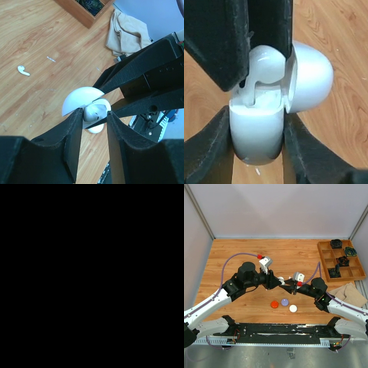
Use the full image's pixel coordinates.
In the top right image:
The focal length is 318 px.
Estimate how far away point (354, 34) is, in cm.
53.8
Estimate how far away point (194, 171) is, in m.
0.076
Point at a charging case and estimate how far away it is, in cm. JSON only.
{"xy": [256, 139], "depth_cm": 11.2}
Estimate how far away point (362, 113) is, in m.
0.428
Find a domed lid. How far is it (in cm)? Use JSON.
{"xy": [313, 77], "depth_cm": 11.1}
